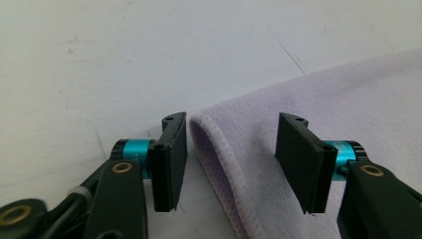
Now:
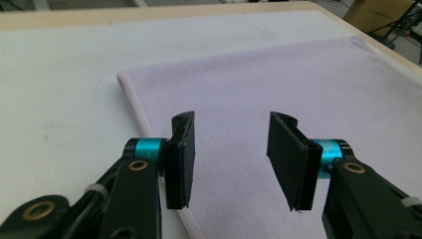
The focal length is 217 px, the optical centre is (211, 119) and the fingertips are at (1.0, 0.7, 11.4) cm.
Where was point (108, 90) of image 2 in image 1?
[139, 14]
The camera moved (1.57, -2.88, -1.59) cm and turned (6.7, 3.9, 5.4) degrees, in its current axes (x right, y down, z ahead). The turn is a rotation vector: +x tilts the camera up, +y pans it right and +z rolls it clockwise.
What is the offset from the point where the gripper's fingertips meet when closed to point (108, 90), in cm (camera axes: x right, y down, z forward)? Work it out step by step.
In image 1: (139, 14)
Lens distortion: small
Without the rotation = (139, 14) rotated by (-6.7, -3.9, -5.4) degrees = (118, 49)
Shift in y = 49 - 90 = -41 px
Pixels from centre = 49 - 119 = -70 px
Depth = (focal length * move down - pixels from centre * move ahead) / shift = (217 * (-2.88) - (-70) * (-1.59)) / (-41) = (-624.96 - 111.3) / (-41) = -736.26 / (-41) = 18.0 cm
Right of the camera = (x - centre x) * depth / focal length = (108 - 211) * 18.0 / 217 = -8.5 cm
Down from the camera = (y - centre y) * depth / focal length = (90 - 119) * 18.0 / 217 = -2.4 cm
Offset = (right, down, depth) - fingertips = (-8.5, -2.4, 18.0) - (1.0, 0.7, 11.4) = (-9.5, -3.1, 6.6) cm
If I closed now, would that point be between the fingertips? no
